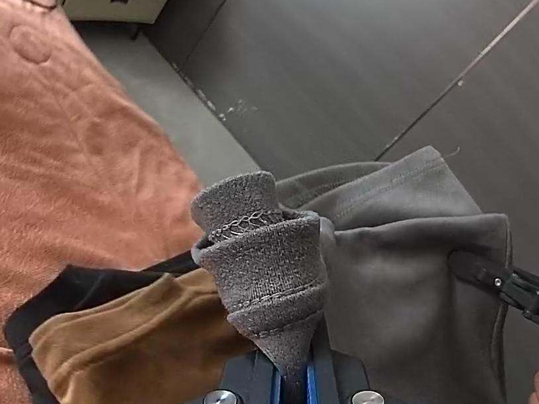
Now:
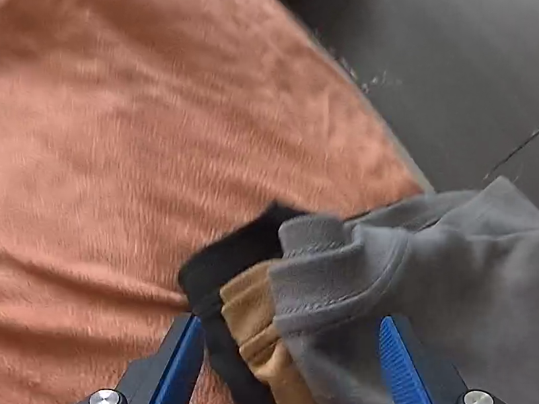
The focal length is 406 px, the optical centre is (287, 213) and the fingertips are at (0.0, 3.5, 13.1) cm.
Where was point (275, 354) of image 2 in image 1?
[71, 385]
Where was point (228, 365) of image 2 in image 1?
[43, 399]
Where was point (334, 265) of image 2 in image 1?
[116, 308]
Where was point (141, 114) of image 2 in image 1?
out of view
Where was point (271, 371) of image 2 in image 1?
[70, 399]
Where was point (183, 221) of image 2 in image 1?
[7, 287]
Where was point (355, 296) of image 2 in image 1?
[130, 331]
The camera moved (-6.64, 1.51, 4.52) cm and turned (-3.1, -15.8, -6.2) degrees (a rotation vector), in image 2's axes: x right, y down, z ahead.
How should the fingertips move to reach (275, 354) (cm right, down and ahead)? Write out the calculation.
Match in image 1: (71, 385)
Lens distortion: too large to triangulate
Estimated depth ≈ 14.9 cm
Right of the camera ≈ -0.5 cm
Down from the camera ≈ 5.4 cm
From the fingertips = (right, down, depth) - fingertips = (-0.5, 5.4, 14.9) - (0.0, 3.5, 13.1) = (-0.5, 1.9, 1.8) cm
Would the fingertips close on that exact spot? no
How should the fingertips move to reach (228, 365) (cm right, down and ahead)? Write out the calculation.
Match in image 1: (43, 399)
Lens distortion: too large to triangulate
Estimated depth ≈ 17.1 cm
Right of the camera ≈ -2.6 cm
Down from the camera ≈ 6.8 cm
From the fingertips = (right, down, depth) - fingertips = (-2.6, 6.8, 17.1) - (0.0, 3.5, 13.1) = (-2.6, 3.3, 4.0) cm
Would the fingertips close on that exact spot? no
